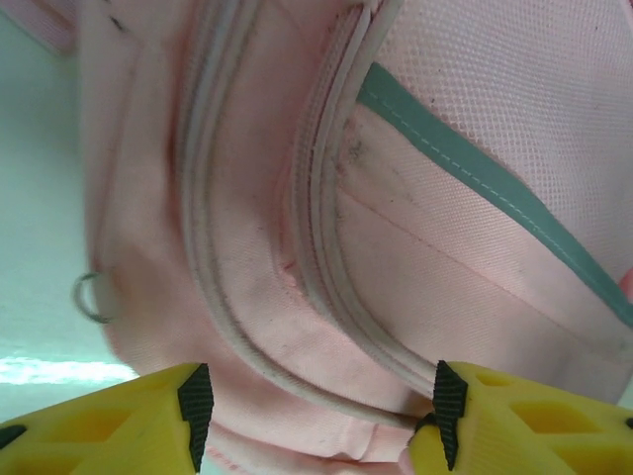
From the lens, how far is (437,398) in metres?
0.092

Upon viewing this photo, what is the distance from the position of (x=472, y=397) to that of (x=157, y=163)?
101mm

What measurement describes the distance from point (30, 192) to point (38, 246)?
2.1 cm

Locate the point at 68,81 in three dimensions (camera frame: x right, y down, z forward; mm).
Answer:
(-91, -57, 141)

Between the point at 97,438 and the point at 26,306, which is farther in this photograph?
the point at 26,306

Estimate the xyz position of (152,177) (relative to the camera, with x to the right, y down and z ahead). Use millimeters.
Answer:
(-48, -17, 114)

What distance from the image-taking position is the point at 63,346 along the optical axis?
162 millimetres

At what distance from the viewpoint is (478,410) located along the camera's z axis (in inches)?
2.75

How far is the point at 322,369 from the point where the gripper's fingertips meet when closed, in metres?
0.050

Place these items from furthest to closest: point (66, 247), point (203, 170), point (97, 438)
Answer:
point (66, 247) → point (203, 170) → point (97, 438)

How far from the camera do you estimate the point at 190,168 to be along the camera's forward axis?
0.111m

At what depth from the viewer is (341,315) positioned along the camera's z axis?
0.127 m

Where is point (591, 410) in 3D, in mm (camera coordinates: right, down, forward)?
(47, 30, 66)

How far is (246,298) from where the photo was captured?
0.125 meters

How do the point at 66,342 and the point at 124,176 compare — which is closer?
the point at 124,176

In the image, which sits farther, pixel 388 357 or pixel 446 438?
pixel 388 357

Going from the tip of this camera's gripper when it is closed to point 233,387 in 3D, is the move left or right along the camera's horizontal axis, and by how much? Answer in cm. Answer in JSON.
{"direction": "left", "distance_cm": 3.1}

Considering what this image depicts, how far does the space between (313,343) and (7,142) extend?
128mm

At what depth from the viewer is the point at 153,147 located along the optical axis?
0.112m

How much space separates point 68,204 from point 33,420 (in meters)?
0.107

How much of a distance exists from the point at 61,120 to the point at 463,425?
16.1 cm

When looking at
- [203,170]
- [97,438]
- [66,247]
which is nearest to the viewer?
[97,438]

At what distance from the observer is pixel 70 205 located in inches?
5.94

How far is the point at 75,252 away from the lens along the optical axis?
0.156m

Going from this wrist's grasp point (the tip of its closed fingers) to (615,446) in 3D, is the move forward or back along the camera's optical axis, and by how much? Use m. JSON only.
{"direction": "back", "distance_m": 0.036}

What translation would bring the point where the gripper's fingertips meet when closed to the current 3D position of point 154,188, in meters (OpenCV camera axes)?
(-0.050, -0.049, 0.022)

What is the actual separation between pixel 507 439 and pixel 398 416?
0.102m
